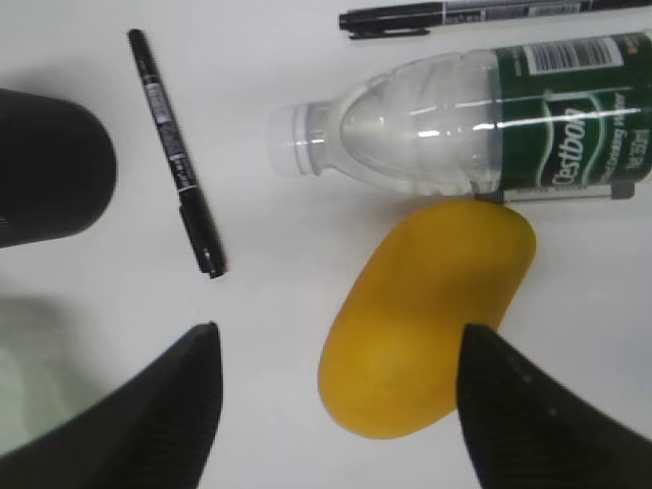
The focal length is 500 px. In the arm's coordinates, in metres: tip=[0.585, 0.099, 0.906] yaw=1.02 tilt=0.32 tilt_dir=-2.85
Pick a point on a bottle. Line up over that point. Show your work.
Bottle: at (544, 117)
Going straight down, the gripper lands at: (385, 281)
Error right in the picture ~ 0.055 m
Error up in the picture ~ 0.064 m
Picture right, in the arm's axes = (cos(yaw), sin(yaw)) = (cos(1.02), sin(1.02)) = (0.523, 0.852)
Picture up, in the arm's axes = (-sin(yaw), cos(yaw)) = (-0.852, 0.523)
Move = error right * picture right + error up * picture up = 0.055 * (0.523, 0.852) + 0.064 * (-0.852, 0.523) = (-0.026, 0.080) m
Goal = tip + move = (0.585, 0.099) + (-0.026, 0.080) = (0.559, 0.179) m
Length of the move = sqrt((-0.026)**2 + 0.080**2) = 0.084 m
Lined up before the move (within 0.02 m)? 0.084 >= 0.02, so no
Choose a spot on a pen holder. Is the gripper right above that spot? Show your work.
Pen holder: at (57, 157)
Going straight down, the gripper lands at: (385, 281)
Error right in the picture ~ -0.157 m
Error up in the picture ~ 0.048 m
Picture right, in the arm's axes = (cos(yaw), sin(yaw)) = (cos(1.02), sin(1.02)) = (0.523, 0.852)
Picture up, in the arm's axes = (-sin(yaw), cos(yaw)) = (-0.852, 0.523)
Move = error right * picture right + error up * picture up = -0.157 * (0.523, 0.852) + 0.048 * (-0.852, 0.523) = (-0.123, -0.109) m
Goal = tip + move = (0.585, 0.099) + (-0.123, -0.109) = (0.462, -0.010) m
Length of the move = sqrt((-0.123)**2 + (-0.109)**2) = 0.164 m
Lined up (within 0.02 m)? 0.164 >= 0.02, so no
